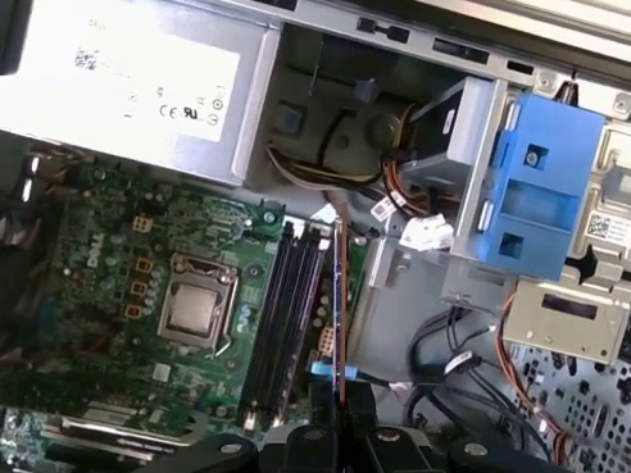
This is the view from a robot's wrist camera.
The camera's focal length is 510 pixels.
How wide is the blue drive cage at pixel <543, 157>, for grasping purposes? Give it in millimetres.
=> 45
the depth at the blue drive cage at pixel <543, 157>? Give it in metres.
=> 0.240
